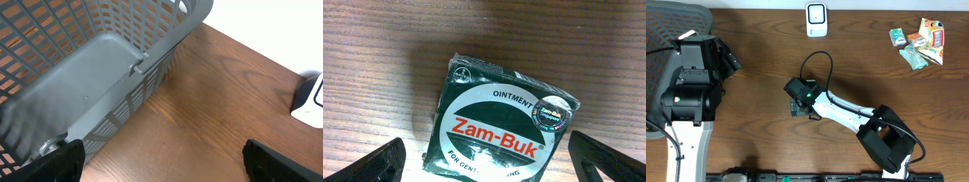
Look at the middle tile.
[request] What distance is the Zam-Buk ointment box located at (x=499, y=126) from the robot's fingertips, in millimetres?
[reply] 20 millimetres.
